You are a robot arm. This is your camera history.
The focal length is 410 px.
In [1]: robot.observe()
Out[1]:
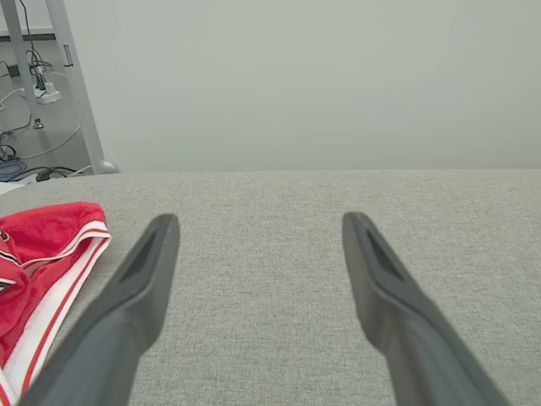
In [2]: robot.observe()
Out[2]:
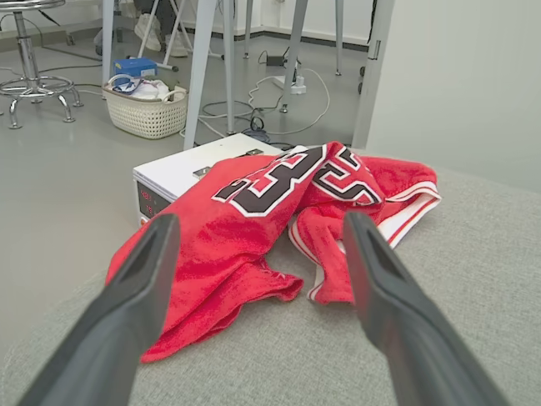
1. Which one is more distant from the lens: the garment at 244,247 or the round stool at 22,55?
The round stool
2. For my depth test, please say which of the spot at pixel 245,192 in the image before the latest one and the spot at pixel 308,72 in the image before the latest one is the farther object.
The spot at pixel 308,72 in the image before the latest one
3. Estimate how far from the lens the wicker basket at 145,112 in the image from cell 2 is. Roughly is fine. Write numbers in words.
Fifty-five inches
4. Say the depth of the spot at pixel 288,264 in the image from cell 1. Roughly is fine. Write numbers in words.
Thirteen inches
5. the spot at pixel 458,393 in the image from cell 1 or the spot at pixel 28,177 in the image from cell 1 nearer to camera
The spot at pixel 458,393 in the image from cell 1
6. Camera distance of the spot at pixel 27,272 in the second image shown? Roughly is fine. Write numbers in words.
Thirty-four inches
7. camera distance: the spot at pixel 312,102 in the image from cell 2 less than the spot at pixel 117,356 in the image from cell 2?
No
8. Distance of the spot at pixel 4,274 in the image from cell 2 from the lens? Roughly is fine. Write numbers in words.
Thirty-three inches
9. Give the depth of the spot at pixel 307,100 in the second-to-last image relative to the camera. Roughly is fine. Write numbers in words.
Twenty-six inches
